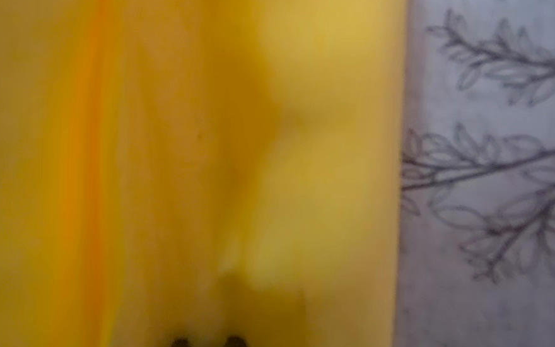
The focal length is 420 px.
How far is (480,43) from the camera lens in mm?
67

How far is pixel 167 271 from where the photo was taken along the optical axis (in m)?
0.098

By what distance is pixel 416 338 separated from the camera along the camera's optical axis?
0.082 meters

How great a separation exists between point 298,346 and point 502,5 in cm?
6.5

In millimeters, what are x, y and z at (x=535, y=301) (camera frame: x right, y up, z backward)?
(36, -17, -71)

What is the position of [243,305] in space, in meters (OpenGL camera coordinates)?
(-0.008, -0.026, -0.093)

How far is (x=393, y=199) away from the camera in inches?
3.05

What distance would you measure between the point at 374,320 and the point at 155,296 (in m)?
0.049

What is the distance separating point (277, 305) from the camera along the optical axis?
0.289 ft

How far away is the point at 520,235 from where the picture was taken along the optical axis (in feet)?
0.230

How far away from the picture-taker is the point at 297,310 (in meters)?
0.086

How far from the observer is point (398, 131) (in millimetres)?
75

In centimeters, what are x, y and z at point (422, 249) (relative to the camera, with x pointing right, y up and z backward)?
(2.3, -1.1, -7.8)

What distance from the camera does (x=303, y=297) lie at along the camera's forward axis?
0.085 m
